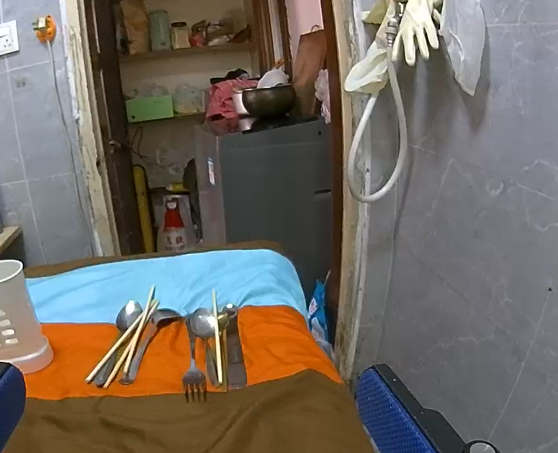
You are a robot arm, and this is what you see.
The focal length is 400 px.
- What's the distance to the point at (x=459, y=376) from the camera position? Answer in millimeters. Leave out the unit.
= 883
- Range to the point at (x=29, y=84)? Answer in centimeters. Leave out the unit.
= 80.7
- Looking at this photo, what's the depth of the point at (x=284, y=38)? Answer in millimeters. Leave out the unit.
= 1990
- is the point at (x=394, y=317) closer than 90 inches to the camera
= Yes
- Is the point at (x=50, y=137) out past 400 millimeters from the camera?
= Yes
